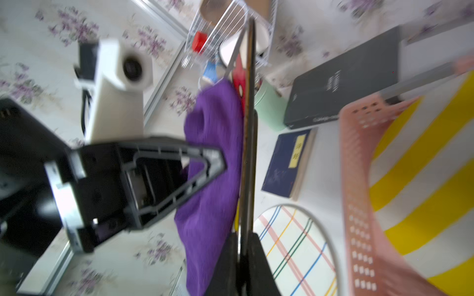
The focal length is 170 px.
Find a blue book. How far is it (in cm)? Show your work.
Pixel: (293, 147)
Edge pixels: (279, 195), (297, 131)
Size in pixels = √((297 − 279)² + (195 − 131)²) = 66 px
True size ≈ 18.4 cm
Depth = focal length × true size ÷ size in pixels = 170 × 18.4 ÷ 66 = 47.4 cm
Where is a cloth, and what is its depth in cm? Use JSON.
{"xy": [205, 216], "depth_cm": 11.5}
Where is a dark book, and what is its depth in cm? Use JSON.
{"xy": [363, 71], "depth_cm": 37.5}
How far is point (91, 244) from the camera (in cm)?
10.8
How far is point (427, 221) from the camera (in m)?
0.219
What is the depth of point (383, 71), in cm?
33.7
